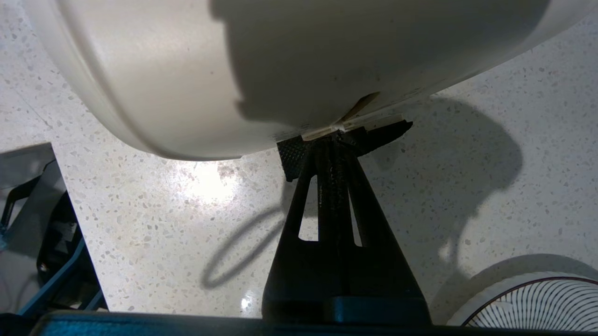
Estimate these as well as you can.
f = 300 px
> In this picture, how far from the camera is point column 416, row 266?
23.8 centimeters
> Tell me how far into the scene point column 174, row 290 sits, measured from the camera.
22.8 centimeters
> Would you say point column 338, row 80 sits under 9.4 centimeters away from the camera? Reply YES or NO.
YES
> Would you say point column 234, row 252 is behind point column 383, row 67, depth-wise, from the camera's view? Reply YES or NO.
YES
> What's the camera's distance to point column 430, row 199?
23.2 centimeters
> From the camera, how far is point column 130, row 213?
21.8 centimeters
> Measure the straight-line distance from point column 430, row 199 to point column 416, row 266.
5.4 centimeters
